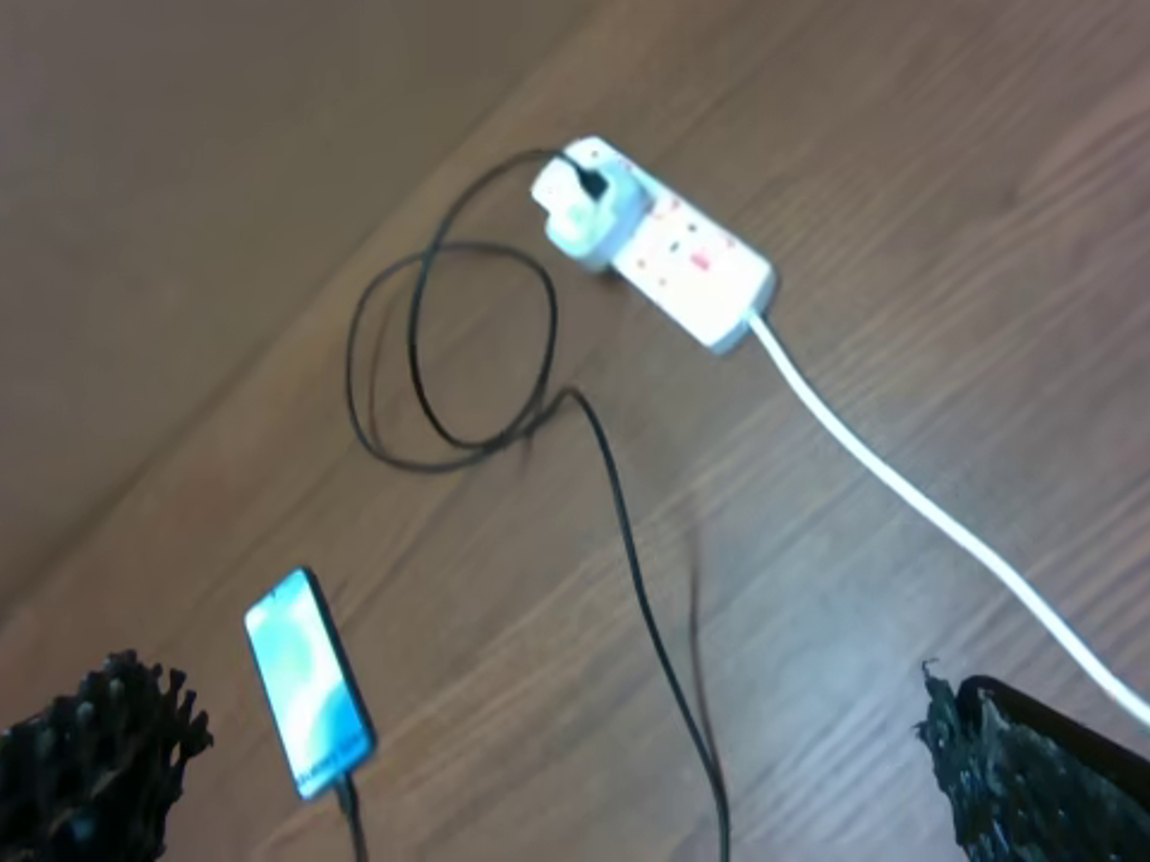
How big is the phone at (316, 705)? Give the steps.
Actual size ~ 15.6 cm
Edge pixels: (276, 585), (340, 776)
Size in the image = sqrt((340 - 276)**2 + (776 - 585)**2) = 201 px
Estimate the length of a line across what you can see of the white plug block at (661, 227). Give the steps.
Actual size ~ 6.7 cm
Edge pixels: (625, 278), (683, 198)
Size in the image = sqrt((683 - 625)**2 + (278 - 198)**2) = 99 px
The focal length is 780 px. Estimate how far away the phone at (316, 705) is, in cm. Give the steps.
Distance from the camera = focal length * actual size / size in the image = 780 * 15.6 / 201 = 60.5 cm
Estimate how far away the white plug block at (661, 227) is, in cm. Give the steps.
Distance from the camera = focal length * actual size / size in the image = 780 * 6.7 / 99 = 52.8 cm
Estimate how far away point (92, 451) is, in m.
0.705
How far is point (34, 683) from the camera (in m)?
0.747
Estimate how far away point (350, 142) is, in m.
0.622
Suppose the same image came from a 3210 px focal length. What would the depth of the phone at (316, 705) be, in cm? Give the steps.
Distance from the camera = focal length * actual size / size in the image = 3210 * 15.6 / 201 = 249.1 cm
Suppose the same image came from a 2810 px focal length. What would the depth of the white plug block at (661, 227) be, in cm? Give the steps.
Distance from the camera = focal length * actual size / size in the image = 2810 * 6.7 / 99 = 190.2 cm
